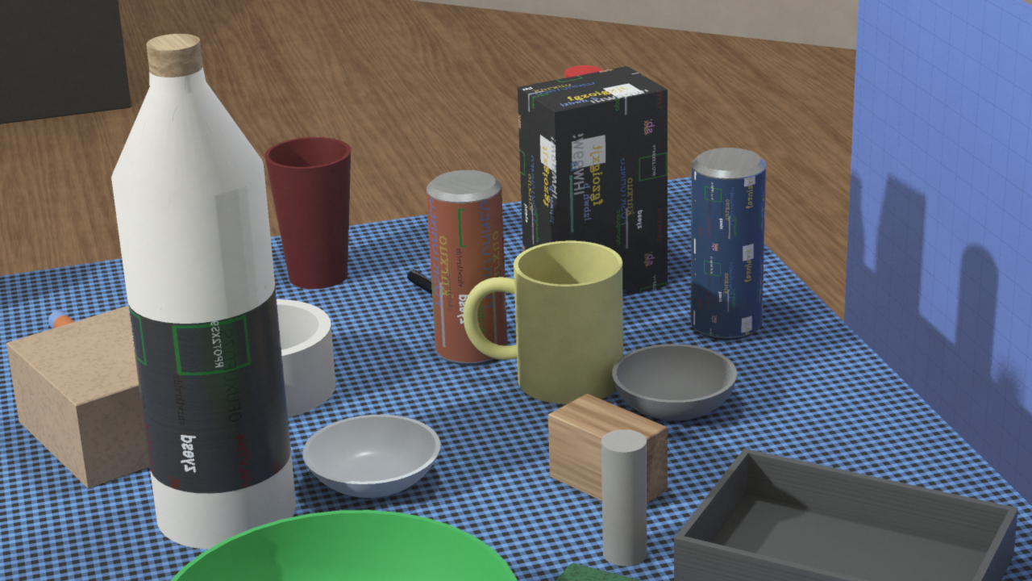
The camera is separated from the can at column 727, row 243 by 4.5 feet.
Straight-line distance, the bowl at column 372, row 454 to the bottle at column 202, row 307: 0.7 feet.
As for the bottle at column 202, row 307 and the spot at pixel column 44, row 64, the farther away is the spot at pixel column 44, row 64.
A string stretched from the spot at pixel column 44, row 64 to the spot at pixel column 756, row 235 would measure 10.4 feet.
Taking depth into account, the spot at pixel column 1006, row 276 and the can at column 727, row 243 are 0.9 feet apart.
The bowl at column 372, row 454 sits 4.2 feet from the camera.
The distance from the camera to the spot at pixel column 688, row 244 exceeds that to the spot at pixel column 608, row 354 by 0.8 feet.
